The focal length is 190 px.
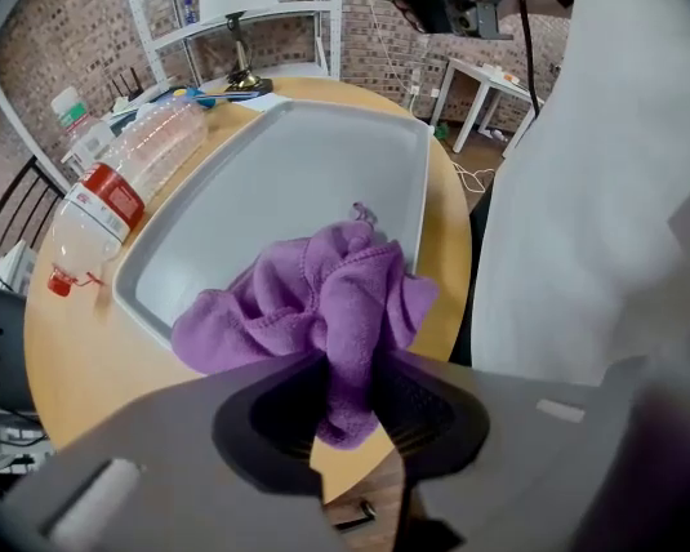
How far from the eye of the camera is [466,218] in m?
0.203

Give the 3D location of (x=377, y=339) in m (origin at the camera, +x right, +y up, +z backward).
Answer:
(0.017, -0.034, -0.101)

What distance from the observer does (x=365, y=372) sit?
9.3cm

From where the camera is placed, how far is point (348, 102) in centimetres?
32.3

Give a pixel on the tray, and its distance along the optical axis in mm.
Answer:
[275, 186], 196 mm

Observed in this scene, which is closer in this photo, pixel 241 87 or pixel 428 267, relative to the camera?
pixel 428 267

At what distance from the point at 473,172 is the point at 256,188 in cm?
186.0

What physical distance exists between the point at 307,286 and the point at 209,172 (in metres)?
0.217

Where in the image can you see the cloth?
[314,308]

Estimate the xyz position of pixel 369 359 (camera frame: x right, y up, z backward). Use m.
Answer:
(0.012, -0.042, -0.095)

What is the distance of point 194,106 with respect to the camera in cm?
19.3

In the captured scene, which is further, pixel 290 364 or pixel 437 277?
pixel 437 277

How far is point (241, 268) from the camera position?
0.159m

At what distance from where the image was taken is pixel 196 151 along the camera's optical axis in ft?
0.805

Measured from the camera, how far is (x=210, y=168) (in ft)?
0.640

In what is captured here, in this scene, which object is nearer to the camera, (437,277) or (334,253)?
(334,253)

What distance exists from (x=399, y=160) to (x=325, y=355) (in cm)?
23.9

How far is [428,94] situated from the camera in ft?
4.361

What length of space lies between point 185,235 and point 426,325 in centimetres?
24.9
